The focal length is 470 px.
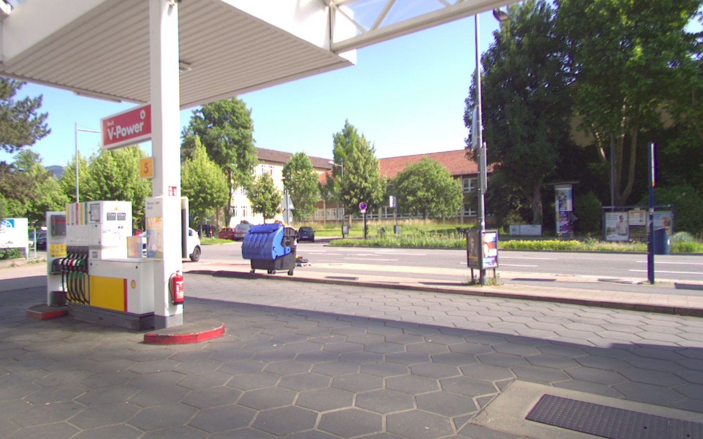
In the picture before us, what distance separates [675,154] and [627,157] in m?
3.32

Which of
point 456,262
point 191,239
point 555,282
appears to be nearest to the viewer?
point 191,239

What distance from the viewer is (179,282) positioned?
6.36 meters

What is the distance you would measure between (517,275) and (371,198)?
78.3 feet

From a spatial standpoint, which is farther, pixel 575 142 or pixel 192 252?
pixel 575 142

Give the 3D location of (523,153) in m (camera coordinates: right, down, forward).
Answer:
(12.99, -4.91, 36.59)

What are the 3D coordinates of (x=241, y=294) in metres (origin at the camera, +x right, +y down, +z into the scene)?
(-2.45, 1.63, 10.25)

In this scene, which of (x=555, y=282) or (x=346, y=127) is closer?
(x=555, y=282)

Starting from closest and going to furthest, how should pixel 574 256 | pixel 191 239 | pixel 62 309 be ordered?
pixel 191 239, pixel 62 309, pixel 574 256

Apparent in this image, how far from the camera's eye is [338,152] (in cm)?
6083

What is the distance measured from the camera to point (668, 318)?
24.7ft

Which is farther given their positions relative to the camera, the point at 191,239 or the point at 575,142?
the point at 575,142

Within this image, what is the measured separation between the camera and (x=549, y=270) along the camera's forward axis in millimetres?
17544

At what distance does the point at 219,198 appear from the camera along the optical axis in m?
38.9

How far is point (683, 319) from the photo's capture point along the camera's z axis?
746 cm

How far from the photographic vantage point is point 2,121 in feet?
84.1

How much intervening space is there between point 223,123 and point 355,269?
59.7 m

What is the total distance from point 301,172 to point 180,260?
6875 cm

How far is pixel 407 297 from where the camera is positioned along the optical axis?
377 inches

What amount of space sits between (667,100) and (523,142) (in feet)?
32.4

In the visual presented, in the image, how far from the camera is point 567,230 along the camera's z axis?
126 feet

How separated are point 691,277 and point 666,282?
2.96 meters

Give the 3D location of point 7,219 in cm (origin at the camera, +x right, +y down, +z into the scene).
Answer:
(-1505, -1, 1942)
